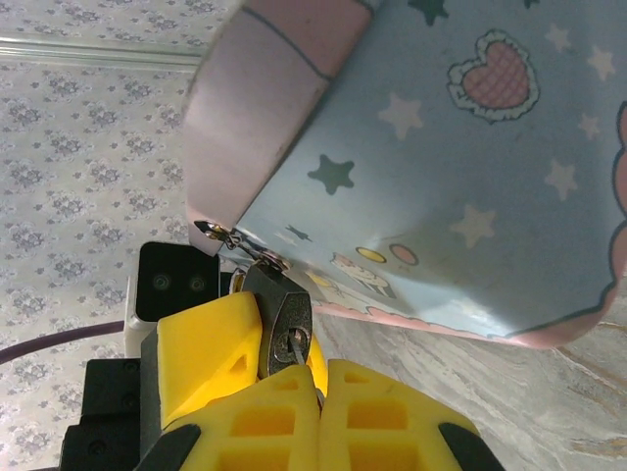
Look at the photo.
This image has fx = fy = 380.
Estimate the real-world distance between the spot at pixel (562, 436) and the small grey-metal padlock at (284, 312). 128 millimeters
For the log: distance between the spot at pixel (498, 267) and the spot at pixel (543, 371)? 120 millimeters
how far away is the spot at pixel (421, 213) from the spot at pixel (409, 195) 4 millimeters
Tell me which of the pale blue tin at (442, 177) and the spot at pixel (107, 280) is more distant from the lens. the spot at pixel (107, 280)
